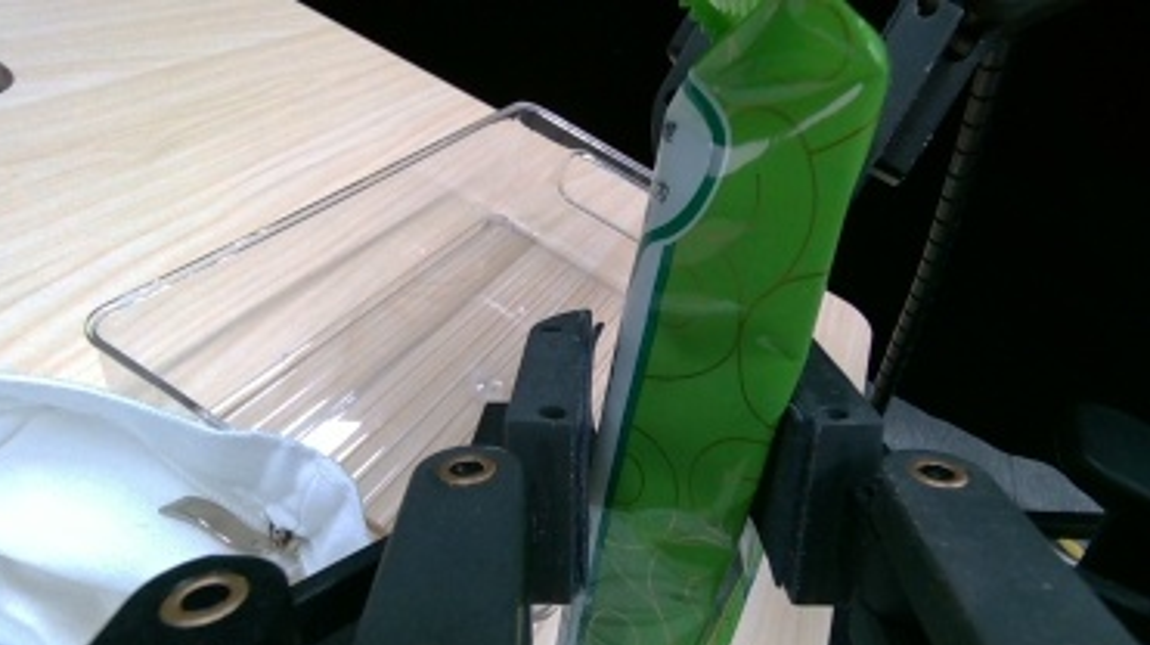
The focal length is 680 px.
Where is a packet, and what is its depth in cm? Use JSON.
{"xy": [773, 116], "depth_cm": 7.2}
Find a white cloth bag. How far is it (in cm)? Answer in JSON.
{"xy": [79, 457], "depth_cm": 16.7}
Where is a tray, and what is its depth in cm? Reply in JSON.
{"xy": [330, 336], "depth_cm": 31.5}
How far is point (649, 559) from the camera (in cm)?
9.1
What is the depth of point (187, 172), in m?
0.35
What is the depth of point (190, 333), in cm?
28.9
